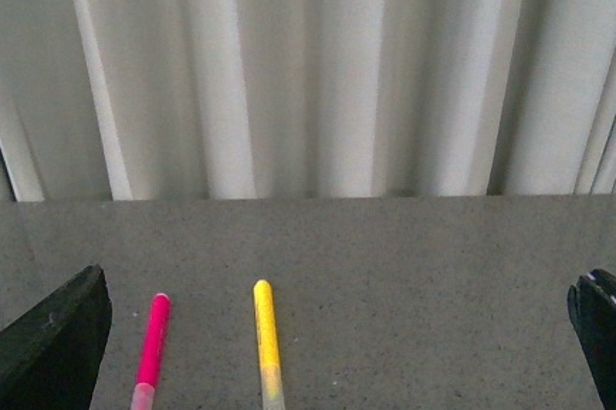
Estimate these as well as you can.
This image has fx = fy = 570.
1. does the pink pen fall within 25cm of gripper tips
Reply YES or NO.
NO
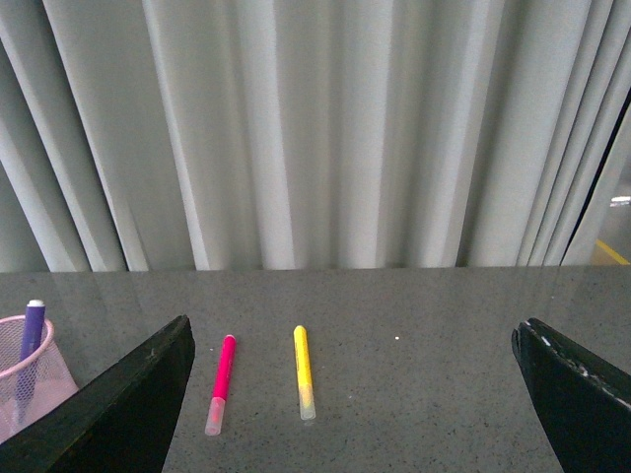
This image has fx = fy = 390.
2. does the pink pen fall within 65cm of gripper tips
Reply YES or NO.
YES
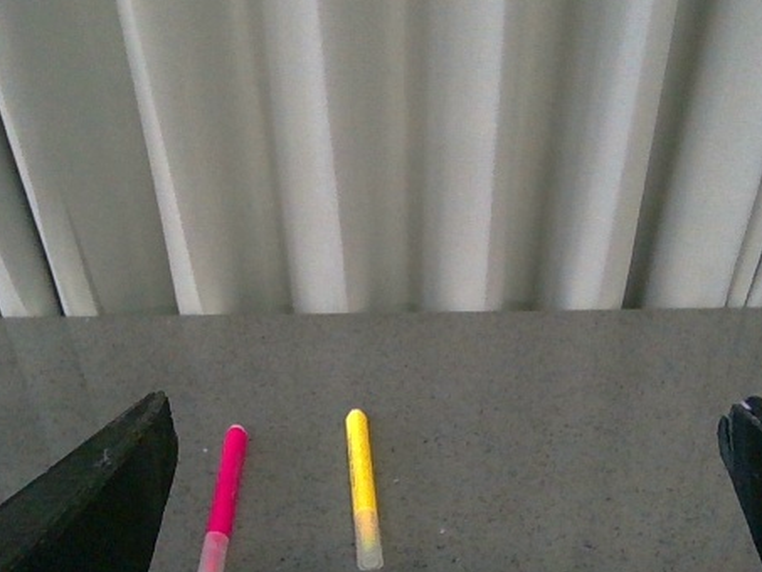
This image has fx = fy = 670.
3. does the pink pen fall within 20cm of gripper tips
Reply YES or NO.
NO
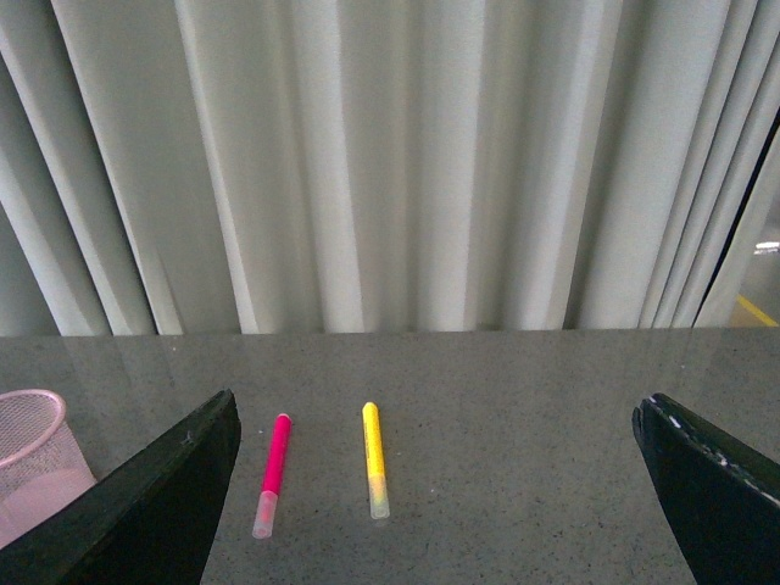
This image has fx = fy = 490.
4. does the pink pen fall within 65cm of gripper tips
Reply YES or NO.
YES
